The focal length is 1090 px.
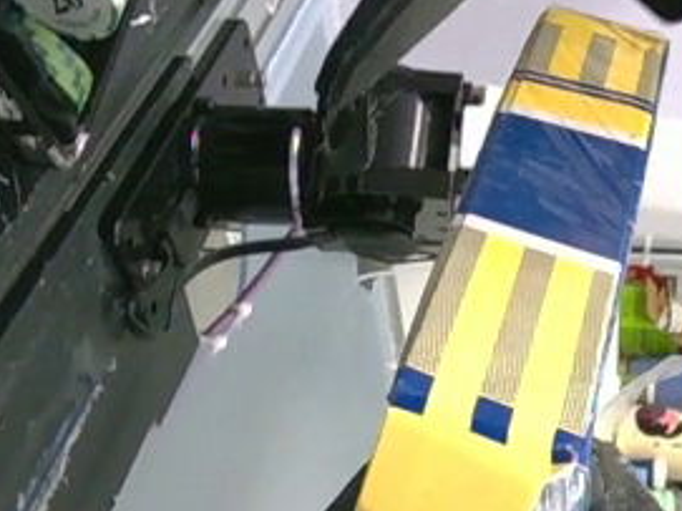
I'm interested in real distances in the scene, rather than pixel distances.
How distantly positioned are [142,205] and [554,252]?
428 mm

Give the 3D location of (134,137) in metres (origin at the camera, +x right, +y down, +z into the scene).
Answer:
(-0.094, -0.055, 0.541)

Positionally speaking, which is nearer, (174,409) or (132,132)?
(132,132)

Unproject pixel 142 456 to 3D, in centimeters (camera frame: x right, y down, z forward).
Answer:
(-9.5, 9.9, 55.0)

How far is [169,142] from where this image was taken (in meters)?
0.56

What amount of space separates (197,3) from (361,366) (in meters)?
0.43

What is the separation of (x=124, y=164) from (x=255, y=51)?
0.17m

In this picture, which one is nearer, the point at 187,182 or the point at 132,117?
the point at 132,117

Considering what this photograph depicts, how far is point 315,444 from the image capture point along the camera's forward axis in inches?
32.90

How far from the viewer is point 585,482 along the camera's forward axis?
0.10 m

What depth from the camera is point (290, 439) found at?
78.0 cm

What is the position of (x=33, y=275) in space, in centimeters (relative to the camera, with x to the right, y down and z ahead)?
(-12.0, 0.9, 46.1)

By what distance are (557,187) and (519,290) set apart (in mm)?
20

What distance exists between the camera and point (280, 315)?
744 millimetres

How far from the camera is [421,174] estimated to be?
0.52 meters

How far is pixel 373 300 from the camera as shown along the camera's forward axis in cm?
99.3

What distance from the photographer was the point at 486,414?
10.4cm

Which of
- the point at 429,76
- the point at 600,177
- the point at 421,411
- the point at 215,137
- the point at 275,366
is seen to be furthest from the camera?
the point at 275,366

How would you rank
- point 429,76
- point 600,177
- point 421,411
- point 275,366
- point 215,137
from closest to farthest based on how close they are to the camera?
point 421,411 → point 600,177 → point 429,76 → point 215,137 → point 275,366

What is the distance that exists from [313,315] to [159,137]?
11.17 inches

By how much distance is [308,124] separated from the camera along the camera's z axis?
22.40 inches

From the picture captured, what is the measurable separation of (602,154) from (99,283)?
401 mm

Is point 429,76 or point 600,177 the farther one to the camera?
point 429,76
